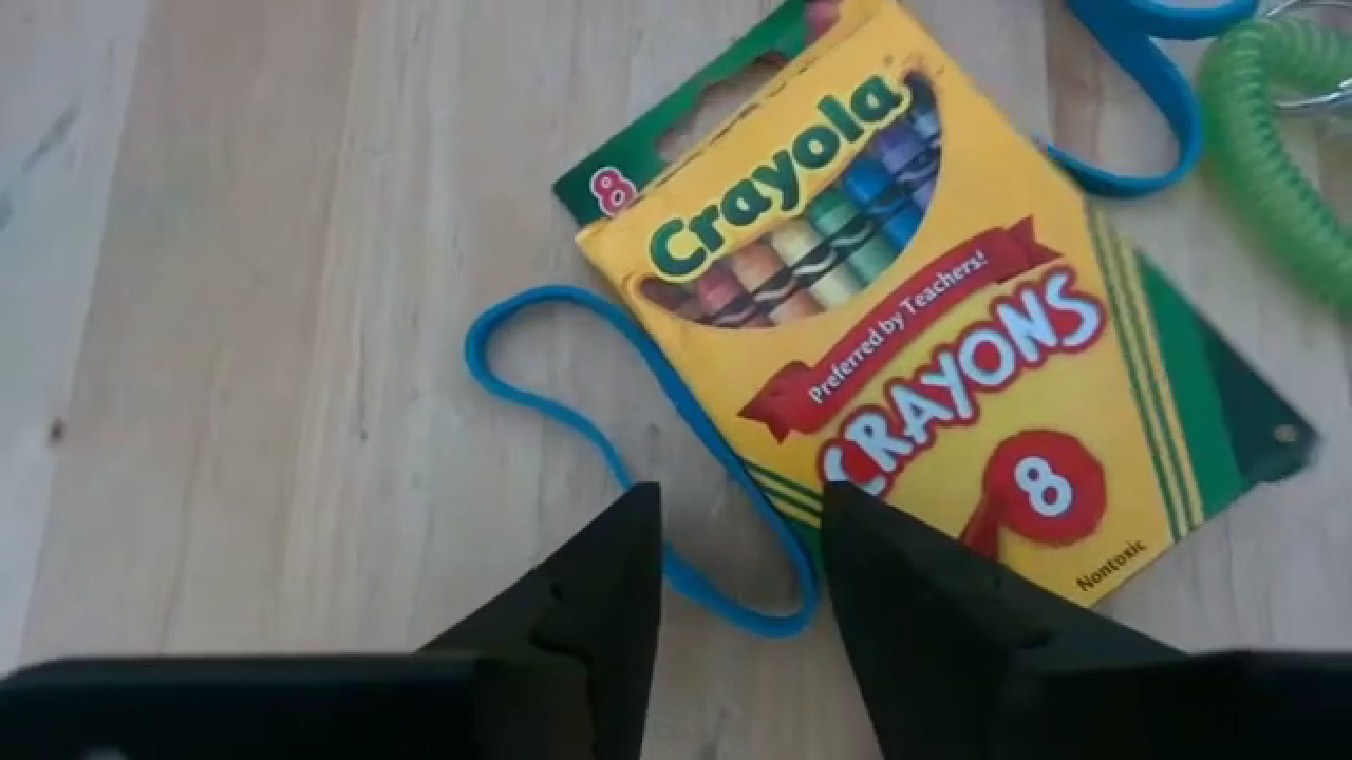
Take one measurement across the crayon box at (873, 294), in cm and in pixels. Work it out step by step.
True size ≈ 10.9 cm
Edges: (676, 91), (1138, 567)
Size in the image = √((1138 - 676)² + (567 - 91)²) = 663 px
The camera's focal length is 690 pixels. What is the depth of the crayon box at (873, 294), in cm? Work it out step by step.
Distance from the camera = focal length × true size / size in the image = 690 × 10.9 / 663 = 11.3 cm
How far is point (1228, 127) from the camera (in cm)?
11.5
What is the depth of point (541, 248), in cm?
12.2
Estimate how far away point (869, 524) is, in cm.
8.8
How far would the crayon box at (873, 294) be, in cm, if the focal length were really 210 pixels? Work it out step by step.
Distance from the camera = focal length × true size / size in the image = 210 × 10.9 / 663 = 3.5 cm
